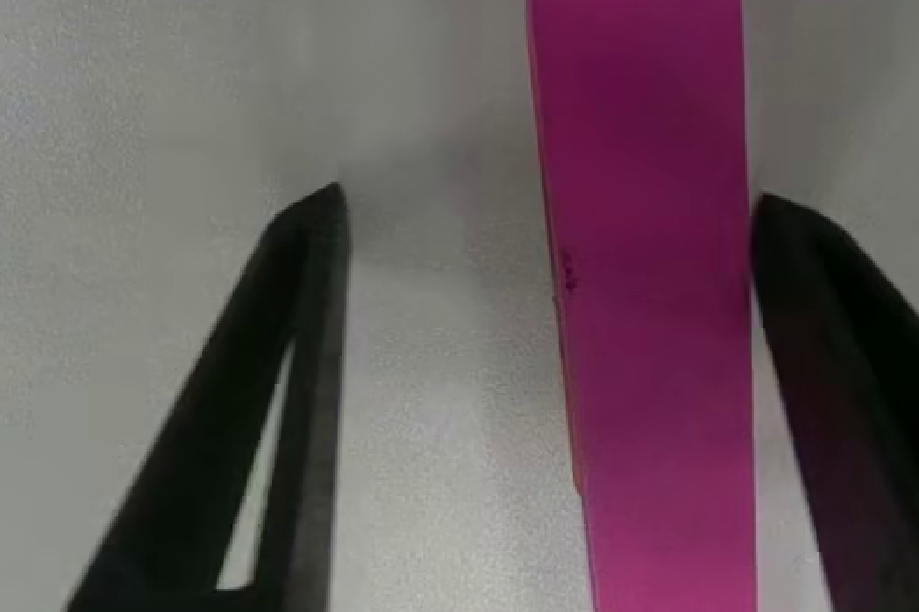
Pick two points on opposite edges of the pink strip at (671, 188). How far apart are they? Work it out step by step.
Actual size ≈ 2.0 cm
Opposite edges: (546, 195), (748, 184)
Apparent size = √((748 − 546)² + (195 − 184)²) = 202 px
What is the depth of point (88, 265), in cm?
12.6
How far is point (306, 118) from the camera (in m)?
0.119
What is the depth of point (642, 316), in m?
0.117
